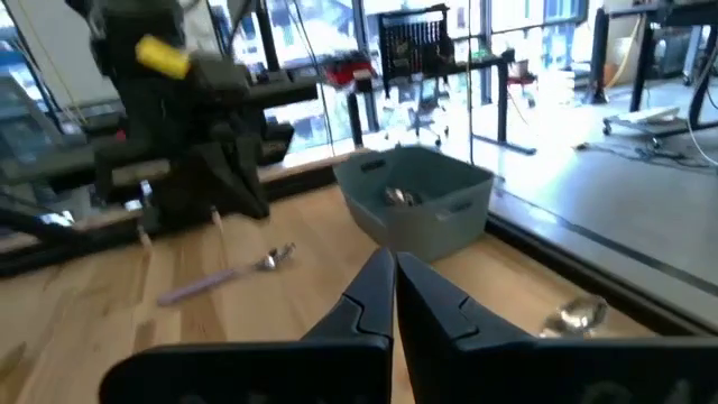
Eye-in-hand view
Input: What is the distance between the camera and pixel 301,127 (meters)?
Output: 3.506
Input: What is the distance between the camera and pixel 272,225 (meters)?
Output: 0.558
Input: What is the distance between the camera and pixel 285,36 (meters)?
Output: 3.323
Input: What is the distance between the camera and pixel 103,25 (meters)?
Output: 0.280
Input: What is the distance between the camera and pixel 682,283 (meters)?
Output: 1.528
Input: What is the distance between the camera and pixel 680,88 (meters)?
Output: 3.647
